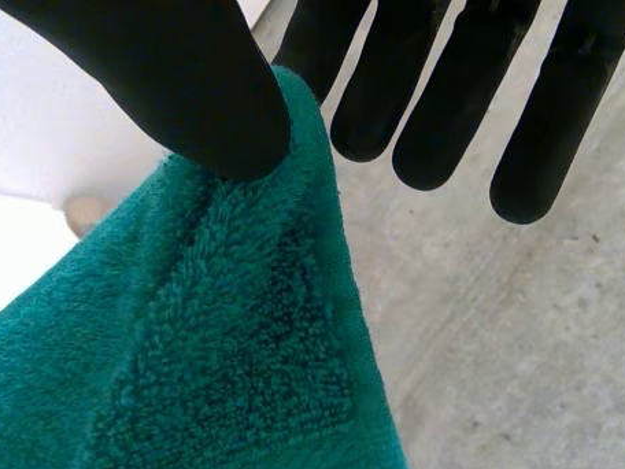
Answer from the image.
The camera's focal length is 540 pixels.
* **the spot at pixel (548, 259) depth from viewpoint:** 0.65 metres
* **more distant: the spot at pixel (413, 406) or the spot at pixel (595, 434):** the spot at pixel (413, 406)
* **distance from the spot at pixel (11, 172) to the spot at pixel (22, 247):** 0.12 metres
